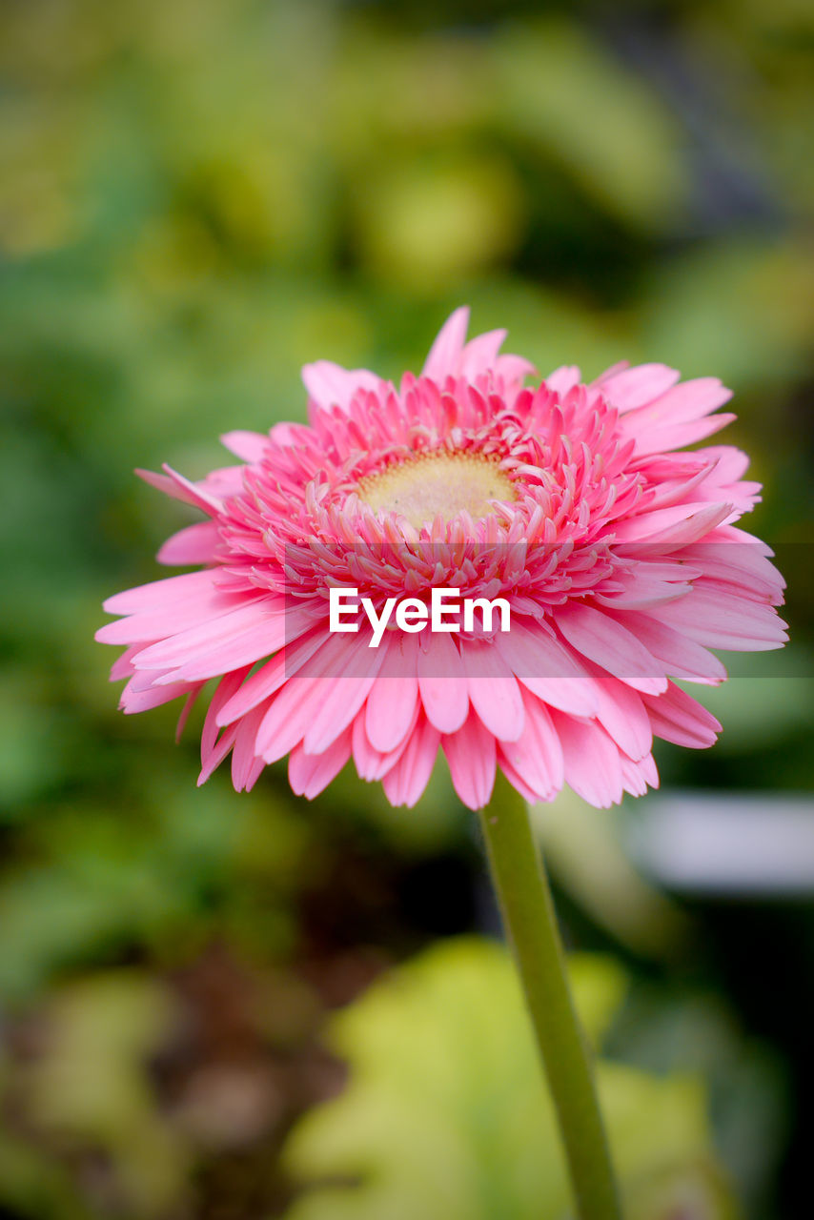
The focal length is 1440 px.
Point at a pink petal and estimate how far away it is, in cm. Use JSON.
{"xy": [221, 641], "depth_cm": 19.2}
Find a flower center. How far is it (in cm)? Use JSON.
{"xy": [437, 487], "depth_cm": 22.2}
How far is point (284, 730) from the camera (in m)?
0.184
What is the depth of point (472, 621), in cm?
19.2
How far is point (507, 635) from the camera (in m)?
0.191
